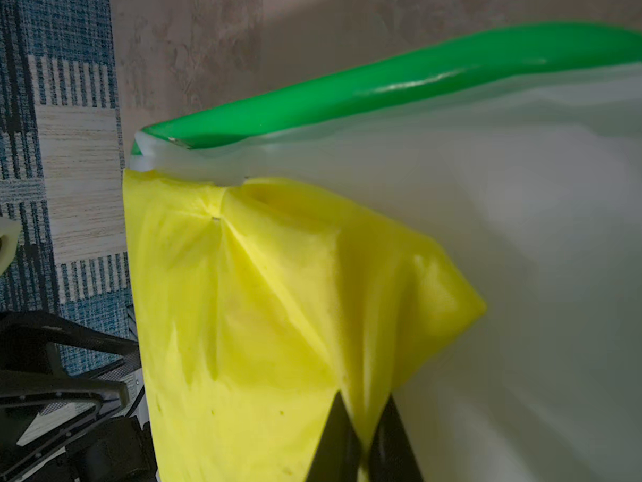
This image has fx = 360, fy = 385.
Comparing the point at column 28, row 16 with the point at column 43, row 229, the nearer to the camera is the point at column 28, row 16.
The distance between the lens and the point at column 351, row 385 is 81 mm.
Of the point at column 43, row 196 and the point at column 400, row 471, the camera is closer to the point at column 400, row 471.
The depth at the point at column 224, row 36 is 354 mm.
